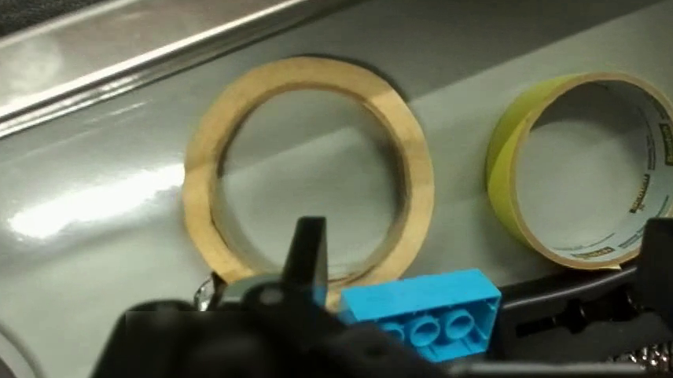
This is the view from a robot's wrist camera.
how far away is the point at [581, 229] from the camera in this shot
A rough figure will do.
roughly 10 inches
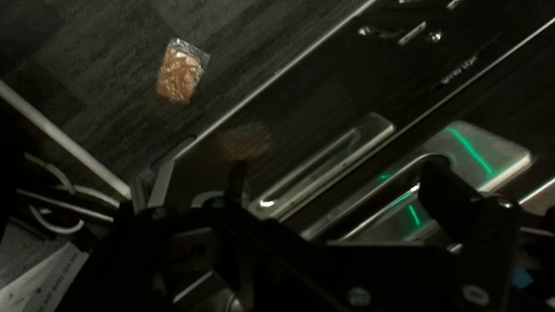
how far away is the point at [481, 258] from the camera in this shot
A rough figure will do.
roughly 3 inches
